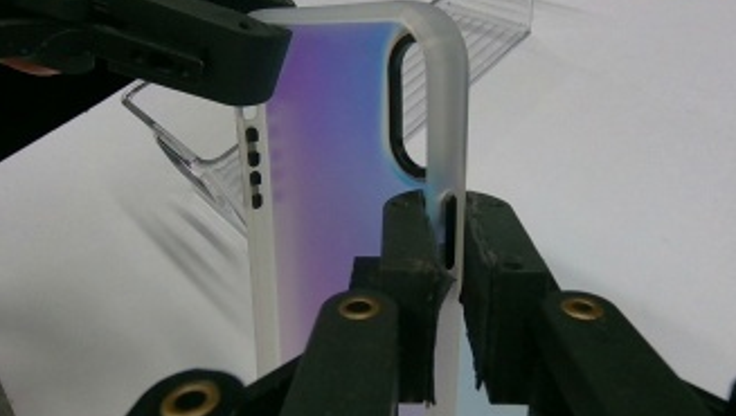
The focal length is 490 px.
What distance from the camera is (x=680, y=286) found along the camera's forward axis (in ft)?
0.68

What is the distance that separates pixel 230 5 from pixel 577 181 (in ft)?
0.65

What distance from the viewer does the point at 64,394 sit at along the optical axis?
247mm

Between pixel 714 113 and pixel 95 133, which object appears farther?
pixel 95 133

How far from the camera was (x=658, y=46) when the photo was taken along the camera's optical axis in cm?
31.0

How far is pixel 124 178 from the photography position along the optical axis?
34.5 cm

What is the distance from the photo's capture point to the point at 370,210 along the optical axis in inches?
4.48

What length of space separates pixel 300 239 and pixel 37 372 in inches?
8.18

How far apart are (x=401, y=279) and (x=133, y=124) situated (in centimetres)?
37.0

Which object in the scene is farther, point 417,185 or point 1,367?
point 1,367

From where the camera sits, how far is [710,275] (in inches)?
8.15

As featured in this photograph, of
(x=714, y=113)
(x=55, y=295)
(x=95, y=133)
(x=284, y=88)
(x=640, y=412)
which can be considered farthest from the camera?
(x=95, y=133)

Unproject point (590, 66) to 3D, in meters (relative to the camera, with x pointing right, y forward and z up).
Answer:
(0.148, 0.312, 0.094)

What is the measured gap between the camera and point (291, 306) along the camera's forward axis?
153 millimetres

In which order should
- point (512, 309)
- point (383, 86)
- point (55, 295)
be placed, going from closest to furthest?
point (512, 309)
point (383, 86)
point (55, 295)

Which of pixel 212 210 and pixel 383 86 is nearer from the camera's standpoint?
pixel 383 86

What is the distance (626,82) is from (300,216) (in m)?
0.26

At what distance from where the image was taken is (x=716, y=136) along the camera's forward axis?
0.25 meters

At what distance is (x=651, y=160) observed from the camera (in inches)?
9.95

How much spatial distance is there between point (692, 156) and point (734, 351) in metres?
0.11

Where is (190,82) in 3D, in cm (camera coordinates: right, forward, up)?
(-4.2, 11.9, 3.0)

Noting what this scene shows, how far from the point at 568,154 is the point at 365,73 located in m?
0.21

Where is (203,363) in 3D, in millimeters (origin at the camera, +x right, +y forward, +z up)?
(-78, 241, -75)
